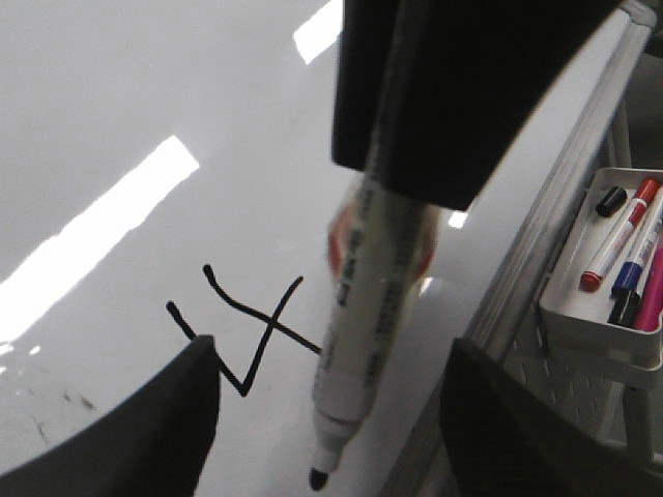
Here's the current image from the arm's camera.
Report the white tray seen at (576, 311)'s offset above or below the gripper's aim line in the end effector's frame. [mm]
down 141

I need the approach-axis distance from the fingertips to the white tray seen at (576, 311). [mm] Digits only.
273

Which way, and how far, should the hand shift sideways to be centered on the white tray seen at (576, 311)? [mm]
right 205

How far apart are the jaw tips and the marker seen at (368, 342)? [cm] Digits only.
1.1

